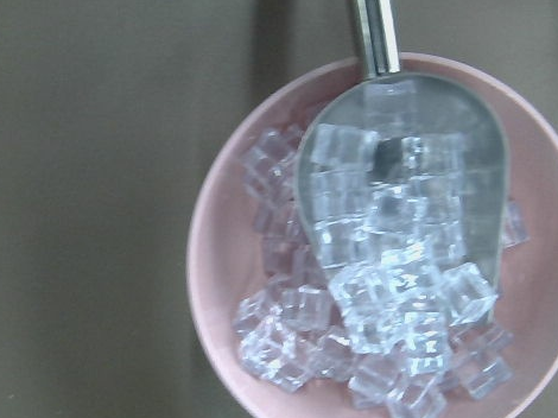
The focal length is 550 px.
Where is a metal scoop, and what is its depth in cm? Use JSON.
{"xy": [425, 102], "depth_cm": 26.5}
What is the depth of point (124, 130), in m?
0.35
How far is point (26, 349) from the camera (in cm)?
35.4
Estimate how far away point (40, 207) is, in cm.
34.9
